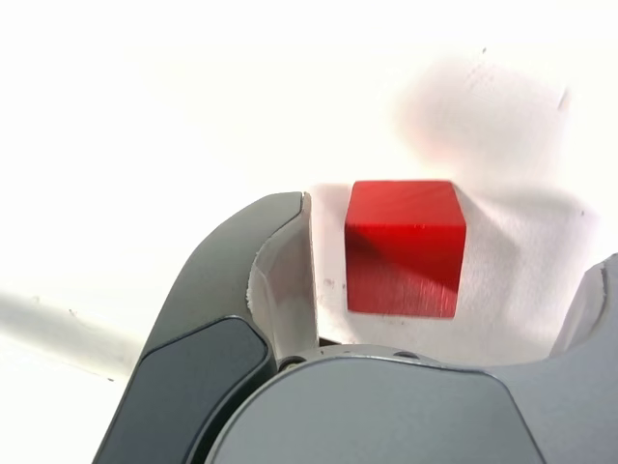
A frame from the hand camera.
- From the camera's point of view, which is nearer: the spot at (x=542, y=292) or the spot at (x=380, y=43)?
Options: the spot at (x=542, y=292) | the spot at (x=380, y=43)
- the spot at (x=380, y=43)
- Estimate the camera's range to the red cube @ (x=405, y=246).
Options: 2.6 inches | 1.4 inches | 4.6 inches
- 4.6 inches
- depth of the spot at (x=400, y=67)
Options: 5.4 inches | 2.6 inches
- 5.4 inches
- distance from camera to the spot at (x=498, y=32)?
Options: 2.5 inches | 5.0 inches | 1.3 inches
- 5.0 inches
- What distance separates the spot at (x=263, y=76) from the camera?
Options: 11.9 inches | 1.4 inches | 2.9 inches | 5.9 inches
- 5.9 inches
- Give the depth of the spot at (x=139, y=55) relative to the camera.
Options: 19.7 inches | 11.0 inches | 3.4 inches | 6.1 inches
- 6.1 inches
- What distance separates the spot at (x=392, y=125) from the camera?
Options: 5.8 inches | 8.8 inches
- 5.8 inches
